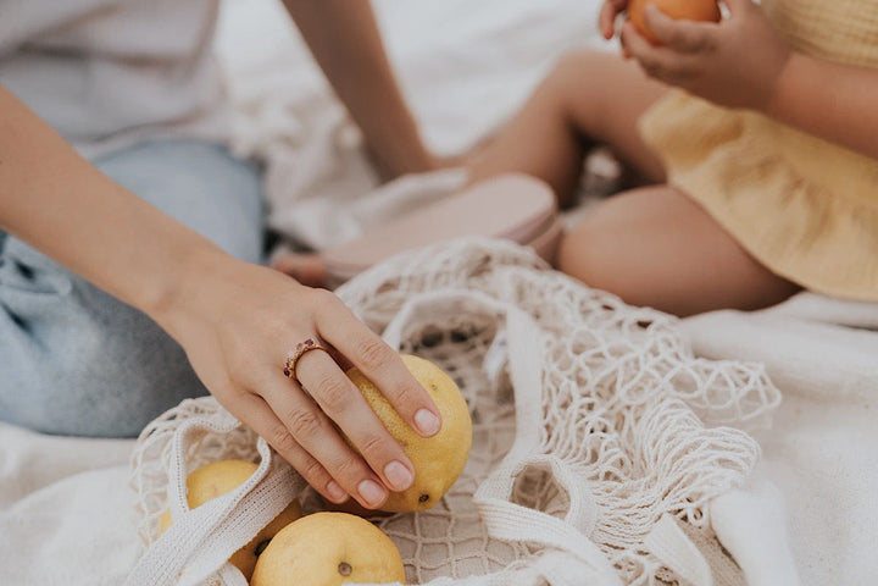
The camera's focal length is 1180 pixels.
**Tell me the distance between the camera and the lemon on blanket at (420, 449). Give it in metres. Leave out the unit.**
0.558

